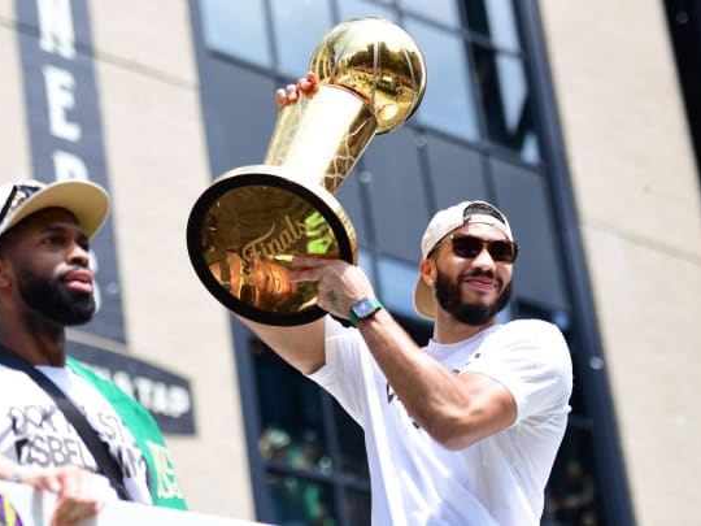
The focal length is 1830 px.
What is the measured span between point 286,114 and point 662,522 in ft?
45.4

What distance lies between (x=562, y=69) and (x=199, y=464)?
7830 millimetres

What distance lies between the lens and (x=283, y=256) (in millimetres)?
4245

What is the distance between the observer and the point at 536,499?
447 cm

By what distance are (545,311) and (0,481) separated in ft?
46.6

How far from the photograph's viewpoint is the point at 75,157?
42.4 feet

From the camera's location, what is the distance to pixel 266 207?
13.7ft

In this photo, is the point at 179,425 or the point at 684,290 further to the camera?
the point at 684,290

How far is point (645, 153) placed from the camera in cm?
1986

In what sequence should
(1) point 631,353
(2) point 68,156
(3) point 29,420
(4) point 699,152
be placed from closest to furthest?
1. (3) point 29,420
2. (2) point 68,156
3. (1) point 631,353
4. (4) point 699,152

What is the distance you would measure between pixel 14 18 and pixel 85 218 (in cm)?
831

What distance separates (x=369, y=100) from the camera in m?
4.70

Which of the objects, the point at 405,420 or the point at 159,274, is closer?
the point at 405,420

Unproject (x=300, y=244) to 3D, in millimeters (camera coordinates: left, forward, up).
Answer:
(115, 4221, 42)

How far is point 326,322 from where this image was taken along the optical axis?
4908 mm

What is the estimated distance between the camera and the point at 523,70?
60.9ft

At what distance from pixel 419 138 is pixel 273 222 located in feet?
40.8

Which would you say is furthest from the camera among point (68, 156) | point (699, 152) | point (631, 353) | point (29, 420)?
point (699, 152)

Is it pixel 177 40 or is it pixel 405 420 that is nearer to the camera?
pixel 405 420

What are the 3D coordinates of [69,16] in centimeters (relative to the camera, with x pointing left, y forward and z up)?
(207, 1347, 181)

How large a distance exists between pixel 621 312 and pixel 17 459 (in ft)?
47.6

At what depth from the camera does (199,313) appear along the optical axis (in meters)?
13.4

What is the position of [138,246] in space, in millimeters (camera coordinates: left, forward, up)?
(1534, 13225, 122)
